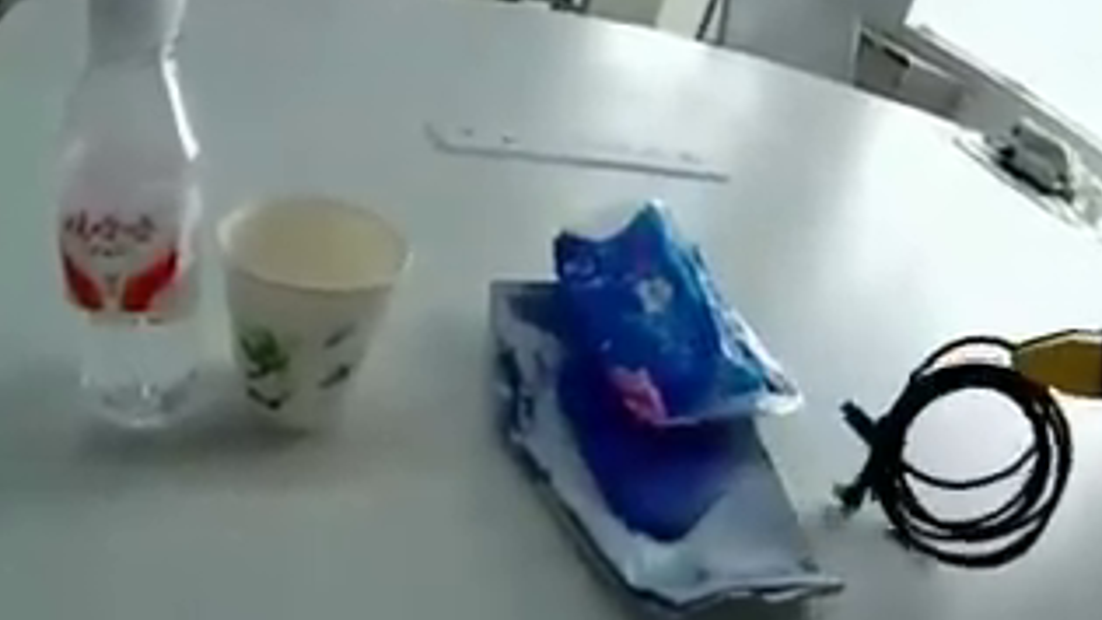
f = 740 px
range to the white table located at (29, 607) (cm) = 19.8
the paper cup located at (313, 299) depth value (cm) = 25.1
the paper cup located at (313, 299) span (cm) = 9.5
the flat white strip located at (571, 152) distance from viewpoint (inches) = 24.5
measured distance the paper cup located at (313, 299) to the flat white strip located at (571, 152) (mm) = 417
